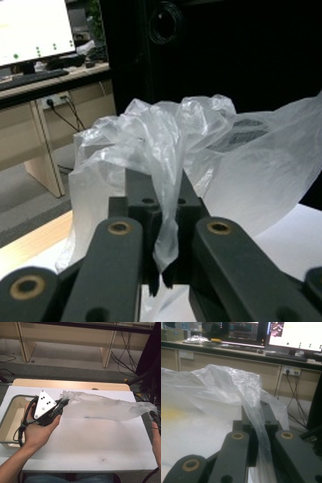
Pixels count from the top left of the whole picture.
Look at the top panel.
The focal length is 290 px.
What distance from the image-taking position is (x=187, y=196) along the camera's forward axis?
0.090 m

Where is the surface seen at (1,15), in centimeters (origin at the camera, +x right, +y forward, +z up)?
(-90.0, 154.9, 82.7)

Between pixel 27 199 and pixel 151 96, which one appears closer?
pixel 151 96

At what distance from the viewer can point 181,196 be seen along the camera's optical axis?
3.56 inches

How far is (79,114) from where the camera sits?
178.4cm

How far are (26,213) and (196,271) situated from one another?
1.964 metres

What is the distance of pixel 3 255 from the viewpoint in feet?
1.699

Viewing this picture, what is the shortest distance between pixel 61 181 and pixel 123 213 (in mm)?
1947

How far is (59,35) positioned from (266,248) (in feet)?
5.780

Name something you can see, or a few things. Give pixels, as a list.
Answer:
- film (190, 155)

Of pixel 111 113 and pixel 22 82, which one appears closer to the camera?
pixel 22 82

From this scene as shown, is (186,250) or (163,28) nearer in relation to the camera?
(186,250)

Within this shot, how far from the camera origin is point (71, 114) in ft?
5.709

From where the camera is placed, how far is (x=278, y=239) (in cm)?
48.1

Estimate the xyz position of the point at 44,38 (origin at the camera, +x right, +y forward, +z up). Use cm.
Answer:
(-71.0, 170.7, 75.3)

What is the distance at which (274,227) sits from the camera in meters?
0.507

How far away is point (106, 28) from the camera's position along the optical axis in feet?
4.391

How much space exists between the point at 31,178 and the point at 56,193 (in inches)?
16.64
